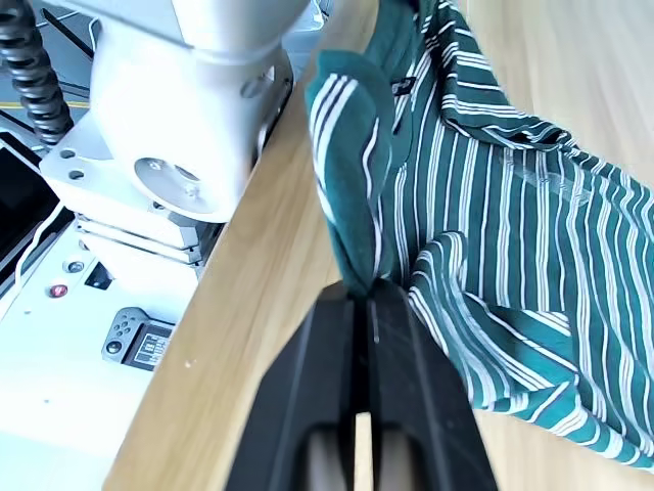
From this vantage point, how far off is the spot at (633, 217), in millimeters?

roughly 287 mm

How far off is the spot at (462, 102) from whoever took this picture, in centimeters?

roughly 28.9 cm

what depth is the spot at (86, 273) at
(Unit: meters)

roughly 0.811 m

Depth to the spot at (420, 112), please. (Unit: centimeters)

roughly 27.5 cm

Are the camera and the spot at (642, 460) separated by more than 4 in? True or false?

true

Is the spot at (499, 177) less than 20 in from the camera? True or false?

true

